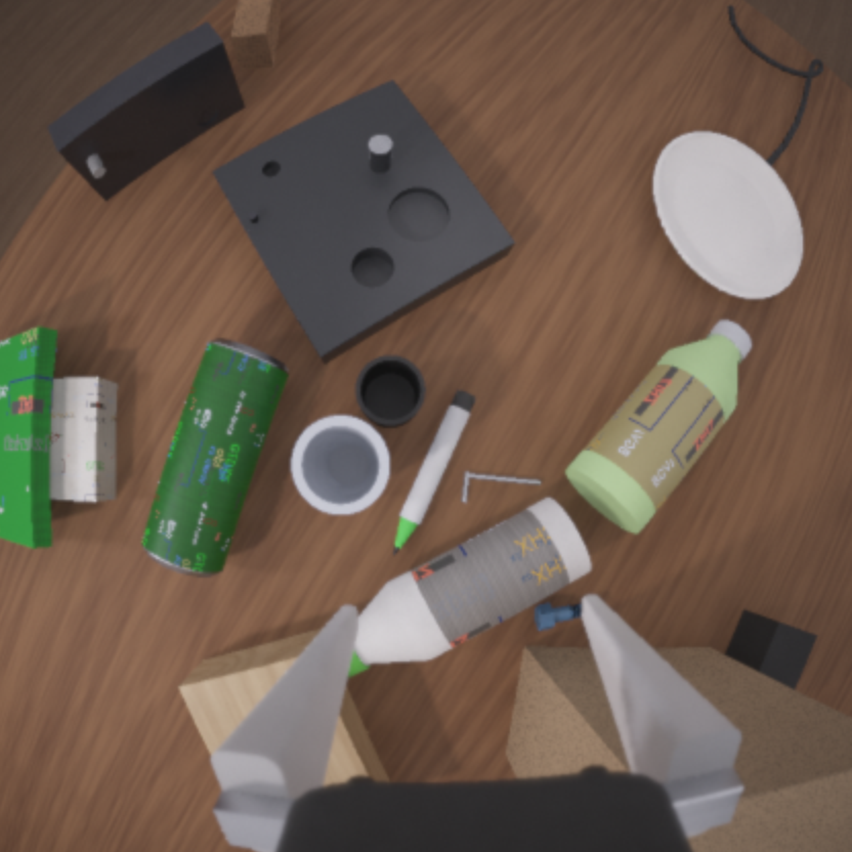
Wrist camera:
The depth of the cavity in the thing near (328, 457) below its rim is 6.6 centimetres.
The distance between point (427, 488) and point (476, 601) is 7.6 centimetres.
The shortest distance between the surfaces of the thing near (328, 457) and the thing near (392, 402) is 0.5 centimetres.
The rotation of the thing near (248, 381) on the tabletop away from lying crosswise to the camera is 71°.
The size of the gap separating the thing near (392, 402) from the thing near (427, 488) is 1.7 centimetres.
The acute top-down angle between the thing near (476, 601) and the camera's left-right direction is 27°.
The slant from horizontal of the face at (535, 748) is 90°.
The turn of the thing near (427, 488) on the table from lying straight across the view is 65°.
